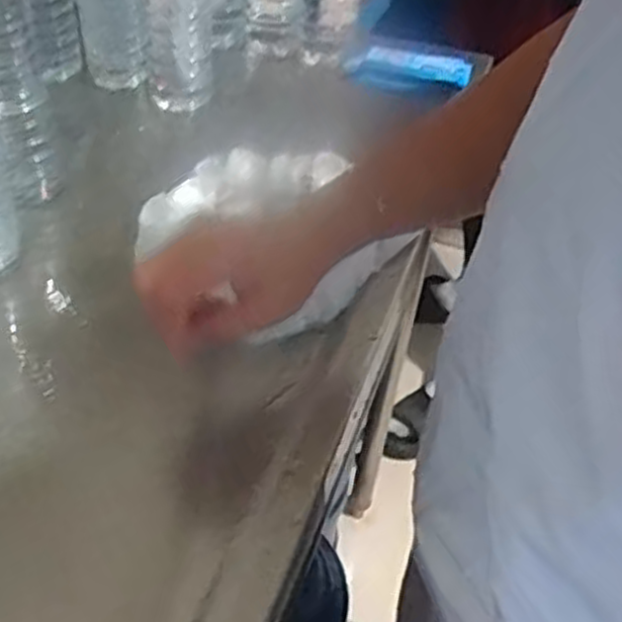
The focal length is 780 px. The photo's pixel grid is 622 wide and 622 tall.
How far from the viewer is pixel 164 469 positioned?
0.487m

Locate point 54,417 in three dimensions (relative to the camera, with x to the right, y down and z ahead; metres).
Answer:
(-0.173, 0.072, 0.507)

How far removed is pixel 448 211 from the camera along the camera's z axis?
0.501 m

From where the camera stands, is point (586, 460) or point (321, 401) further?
point (321, 401)

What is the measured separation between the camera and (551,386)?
282 mm

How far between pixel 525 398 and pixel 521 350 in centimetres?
2.0

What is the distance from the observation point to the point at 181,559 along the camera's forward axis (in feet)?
1.430

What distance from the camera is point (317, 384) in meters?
0.544

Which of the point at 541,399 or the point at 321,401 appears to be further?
the point at 321,401

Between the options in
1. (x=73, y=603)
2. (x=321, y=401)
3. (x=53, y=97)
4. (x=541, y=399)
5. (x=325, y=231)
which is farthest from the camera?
(x=53, y=97)

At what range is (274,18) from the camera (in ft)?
2.751

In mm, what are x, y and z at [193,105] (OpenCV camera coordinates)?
(-116, -200, 764)

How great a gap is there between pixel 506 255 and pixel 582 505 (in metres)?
0.114

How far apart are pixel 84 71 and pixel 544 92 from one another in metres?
0.580

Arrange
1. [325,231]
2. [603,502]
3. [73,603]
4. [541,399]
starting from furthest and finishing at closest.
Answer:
[325,231]
[73,603]
[541,399]
[603,502]

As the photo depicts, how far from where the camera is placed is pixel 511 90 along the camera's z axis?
487mm

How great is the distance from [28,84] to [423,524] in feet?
1.874

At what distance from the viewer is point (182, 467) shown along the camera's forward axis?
0.492 m

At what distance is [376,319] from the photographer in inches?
22.80

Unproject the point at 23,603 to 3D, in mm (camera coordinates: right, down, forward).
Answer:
(-159, 162, 408)

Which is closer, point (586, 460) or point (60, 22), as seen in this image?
point (586, 460)

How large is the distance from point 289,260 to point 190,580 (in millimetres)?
189

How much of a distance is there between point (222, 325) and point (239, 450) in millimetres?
106
